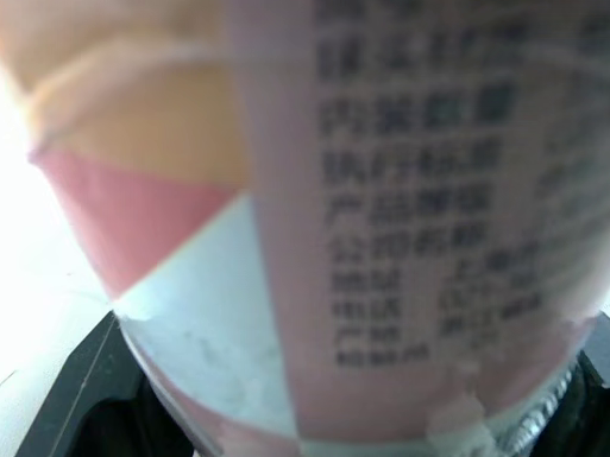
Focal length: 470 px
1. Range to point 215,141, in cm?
I'd say 4.3 cm.
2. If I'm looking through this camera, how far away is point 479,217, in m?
Looks like 0.047 m.
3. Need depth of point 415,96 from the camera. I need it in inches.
Point 415,96 sits about 1.6 in away.
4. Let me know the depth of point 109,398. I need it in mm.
Around 62 mm.
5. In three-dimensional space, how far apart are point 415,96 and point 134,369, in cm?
I'd say 5.1 cm.
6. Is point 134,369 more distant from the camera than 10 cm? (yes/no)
no
